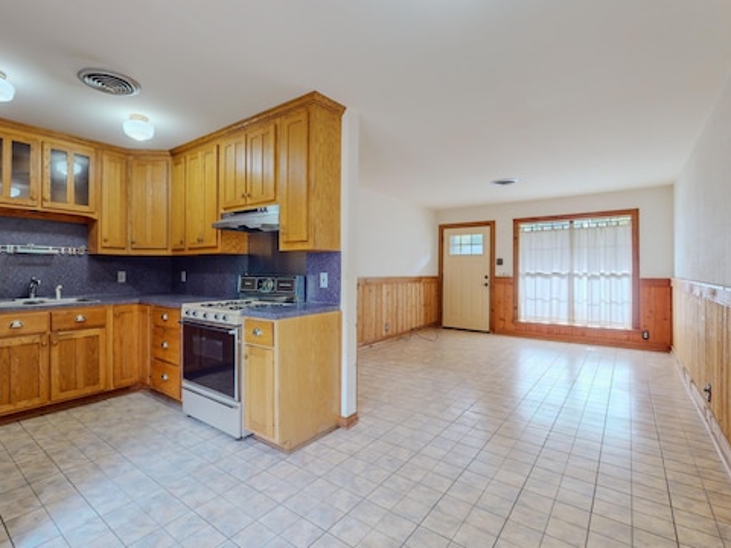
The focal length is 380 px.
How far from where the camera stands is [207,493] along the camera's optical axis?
1911mm

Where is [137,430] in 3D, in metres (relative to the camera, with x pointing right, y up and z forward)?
(-1.67, -1.14, 2.62)

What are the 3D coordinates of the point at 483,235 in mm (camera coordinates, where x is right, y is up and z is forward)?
(2090, 700, 7075)

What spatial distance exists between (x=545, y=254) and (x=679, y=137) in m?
3.01

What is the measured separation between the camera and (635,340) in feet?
19.2

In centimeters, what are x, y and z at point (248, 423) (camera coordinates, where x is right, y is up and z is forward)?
(-80, -101, 249)

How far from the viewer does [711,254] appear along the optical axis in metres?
3.08

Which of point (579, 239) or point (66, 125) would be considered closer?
point (66, 125)

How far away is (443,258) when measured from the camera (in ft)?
24.7

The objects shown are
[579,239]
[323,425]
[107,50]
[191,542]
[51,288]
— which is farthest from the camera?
[579,239]

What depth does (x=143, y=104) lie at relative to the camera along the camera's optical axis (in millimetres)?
2605

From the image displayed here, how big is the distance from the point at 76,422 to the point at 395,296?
4.50m

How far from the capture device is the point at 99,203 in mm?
3353

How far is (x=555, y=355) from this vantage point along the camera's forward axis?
5360 millimetres

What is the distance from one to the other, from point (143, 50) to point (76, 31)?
306mm

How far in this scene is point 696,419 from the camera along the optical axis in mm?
3157

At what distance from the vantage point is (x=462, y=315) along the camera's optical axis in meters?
7.26

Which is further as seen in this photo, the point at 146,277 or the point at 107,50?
the point at 146,277

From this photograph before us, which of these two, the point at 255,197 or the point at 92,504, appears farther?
the point at 255,197

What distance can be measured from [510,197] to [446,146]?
2.97 m

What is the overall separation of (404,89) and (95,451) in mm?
3112

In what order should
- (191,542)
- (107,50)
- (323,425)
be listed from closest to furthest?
(191,542), (107,50), (323,425)

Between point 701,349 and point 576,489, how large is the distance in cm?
201
